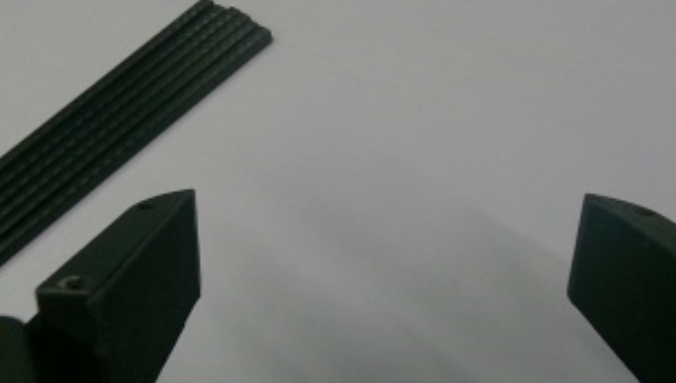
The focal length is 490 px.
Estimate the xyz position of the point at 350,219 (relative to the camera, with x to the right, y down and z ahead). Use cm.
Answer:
(0.4, 0.9, 15.7)

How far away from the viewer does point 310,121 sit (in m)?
0.180

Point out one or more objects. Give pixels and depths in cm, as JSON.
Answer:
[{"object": "strip", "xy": [56, 181], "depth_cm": 16.7}]

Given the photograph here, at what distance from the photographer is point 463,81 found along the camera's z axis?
0.187 meters

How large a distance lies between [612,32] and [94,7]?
0.230m

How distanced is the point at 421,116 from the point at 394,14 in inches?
2.33

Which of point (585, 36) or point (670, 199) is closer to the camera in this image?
point (670, 199)

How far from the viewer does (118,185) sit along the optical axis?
6.66 inches

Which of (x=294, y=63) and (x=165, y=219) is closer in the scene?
(x=165, y=219)

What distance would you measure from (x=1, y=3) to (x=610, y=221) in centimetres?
27.2

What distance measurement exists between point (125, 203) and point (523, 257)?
0.131 metres

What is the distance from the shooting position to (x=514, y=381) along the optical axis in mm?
130

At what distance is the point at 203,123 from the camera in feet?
0.597

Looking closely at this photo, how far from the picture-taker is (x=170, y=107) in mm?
182

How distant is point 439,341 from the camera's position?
137 mm

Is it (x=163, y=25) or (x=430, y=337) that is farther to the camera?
(x=163, y=25)

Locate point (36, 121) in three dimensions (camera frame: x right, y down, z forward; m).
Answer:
(-0.117, -0.027, 0.186)

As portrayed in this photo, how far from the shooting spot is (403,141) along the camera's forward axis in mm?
173
